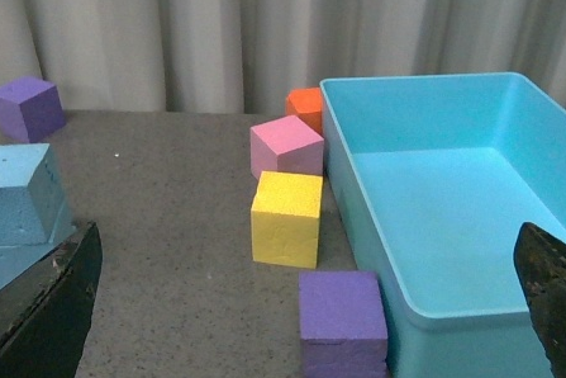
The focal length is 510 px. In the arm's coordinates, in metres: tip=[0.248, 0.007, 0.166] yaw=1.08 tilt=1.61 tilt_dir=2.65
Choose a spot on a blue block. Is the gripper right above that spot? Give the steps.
Blue block: at (9, 193)
Going straight down, the gripper lands: below the image
Gap right in the image ~ -0.194 m
Gap up in the image ~ 0.224 m
Image right, in the arm's axes = (cos(yaw), sin(yaw)) = (cos(1.08), sin(1.08)) = (0.471, 0.882)
Image up, in the arm's axes = (-sin(yaw), cos(yaw)) = (-0.882, 0.471)
Move = gap right * image right + gap up * image up = -0.194 * (0.471, 0.882) + 0.224 * (-0.882, 0.471) = (-0.289, -0.066) m
Goal = tip + move = (0.248, 0.007) + (-0.289, -0.066) = (-0.041, -0.059) m
Length of the move = sqrt((-0.289)**2 + (-0.066)**2) = 0.296 m
Lined up (within 0.02 m)? 0.296 >= 0.02, so no
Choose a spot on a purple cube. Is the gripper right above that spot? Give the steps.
Purple cube: at (345, 331)
Going straight down, the gripper lands: below the image
Gap right in the image ~ 0.044 m
Gap up in the image ~ 0.151 m
Image right, in the arm's axes = (cos(yaw), sin(yaw)) = (cos(1.08), sin(1.08)) = (0.471, 0.882)
Image up, in the arm's axes = (-sin(yaw), cos(yaw)) = (-0.882, 0.471)
Move = gap right * image right + gap up * image up = 0.044 * (0.471, 0.882) + 0.151 * (-0.882, 0.471) = (-0.112, 0.110) m
Goal = tip + move = (0.248, 0.007) + (-0.112, 0.110) = (0.136, 0.117) m
Length of the move = sqrt((-0.112)**2 + 0.110**2) = 0.157 m
Lined up (within 0.02 m)? 0.157 >= 0.02, so no
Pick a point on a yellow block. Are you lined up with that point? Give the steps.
Yellow block: at (285, 212)
Going straight down, the gripper lands: below the image
Gap right in the image ~ 0.010 m
Gap up in the image ~ 0.265 m
Image right, in the arm's axes = (cos(yaw), sin(yaw)) = (cos(1.08), sin(1.08)) = (0.471, 0.882)
Image up, in the arm's axes = (-sin(yaw), cos(yaw)) = (-0.882, 0.471)
Move = gap right * image right + gap up * image up = 0.010 * (0.471, 0.882) + 0.265 * (-0.882, 0.471) = (-0.229, 0.134) m
Goal = tip + move = (0.248, 0.007) + (-0.229, 0.134) = (0.019, 0.141) m
Length of the move = sqrt((-0.229)**2 + 0.134**2) = 0.265 m
Lined up (within 0.02 m)? 0.265 >= 0.02, so no
